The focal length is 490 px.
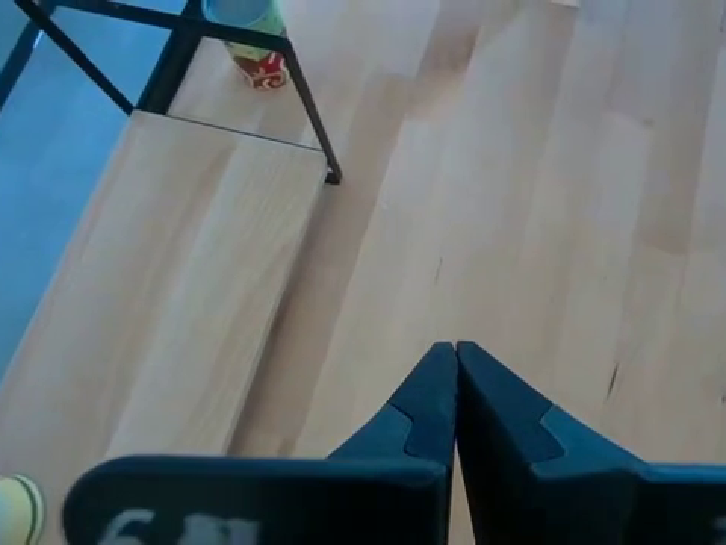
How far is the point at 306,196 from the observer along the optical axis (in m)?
0.43

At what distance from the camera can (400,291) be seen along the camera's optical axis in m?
0.44

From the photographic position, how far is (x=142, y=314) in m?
0.42

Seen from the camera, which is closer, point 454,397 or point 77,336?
point 454,397

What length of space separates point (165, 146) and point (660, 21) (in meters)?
0.50

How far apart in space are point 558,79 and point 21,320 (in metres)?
1.55

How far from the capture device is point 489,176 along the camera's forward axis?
45.6 cm

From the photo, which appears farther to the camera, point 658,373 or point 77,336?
point 77,336

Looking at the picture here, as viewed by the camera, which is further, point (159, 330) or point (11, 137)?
point (11, 137)

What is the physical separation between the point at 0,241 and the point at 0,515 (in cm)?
148.4

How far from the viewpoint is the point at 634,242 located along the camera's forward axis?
1.368 feet

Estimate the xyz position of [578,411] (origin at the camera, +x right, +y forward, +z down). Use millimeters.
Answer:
(177, 386, 114)

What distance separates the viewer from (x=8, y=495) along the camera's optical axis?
36.4 centimetres

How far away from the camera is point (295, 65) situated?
0.33 metres

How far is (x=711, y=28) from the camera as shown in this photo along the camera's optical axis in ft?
1.53

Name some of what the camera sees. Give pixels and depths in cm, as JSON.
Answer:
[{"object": "shelf", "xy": [176, 288], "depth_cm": 42.2}]

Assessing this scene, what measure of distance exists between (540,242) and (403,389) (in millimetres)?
387

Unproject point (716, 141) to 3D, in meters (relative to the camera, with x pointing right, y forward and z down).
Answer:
(0.332, 0.431, -0.124)
